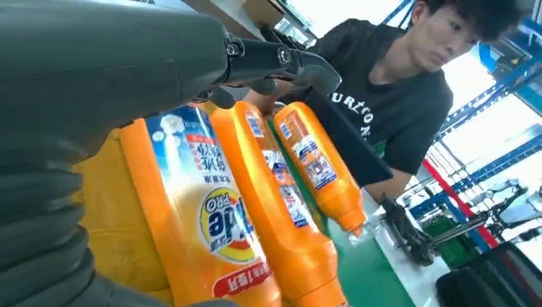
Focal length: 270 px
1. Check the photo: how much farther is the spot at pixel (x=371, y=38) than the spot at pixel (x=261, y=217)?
486 millimetres
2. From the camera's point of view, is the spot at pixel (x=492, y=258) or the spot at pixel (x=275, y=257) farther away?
the spot at pixel (x=492, y=258)
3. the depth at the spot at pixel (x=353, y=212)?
453 millimetres
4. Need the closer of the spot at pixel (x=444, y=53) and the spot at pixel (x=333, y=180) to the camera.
the spot at pixel (x=333, y=180)
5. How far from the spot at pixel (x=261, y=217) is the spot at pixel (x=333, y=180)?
231 millimetres
